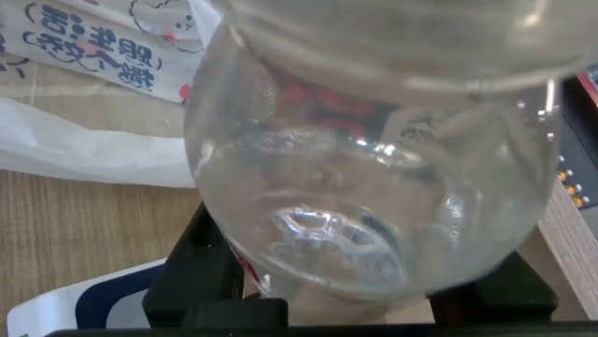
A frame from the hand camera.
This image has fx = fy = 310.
<question>Depth to point (130, 239), please. Tell me briefly.</question>
<answer>Approximately 9.9 inches.</answer>
<question>Depth to point (50, 263), please. Tell me briefly.</question>
<answer>Approximately 8.1 inches.</answer>
<question>Depth to point (93, 206), please. Tell me briefly.</question>
<answer>Approximately 9.5 inches.</answer>
<question>Depth to point (185, 193), please. Tell me briefly.</question>
<answer>Approximately 12.0 inches.</answer>
<question>Depth to point (75, 80), please. Tell me briefly.</question>
<answer>Approximately 10.5 inches.</answer>
<question>Depth to point (23, 164), please. Tell me briefly.</question>
<answer>Approximately 7.5 inches.</answer>
<question>How far is point (75, 51) from me, looking through this camera? Tell me briefly.</question>
<answer>I'd say 11.0 inches.</answer>
<question>Give an estimate of the distance between point (185, 193) and point (75, 80). Tell me briefly.</question>
<answer>5.5 inches</answer>
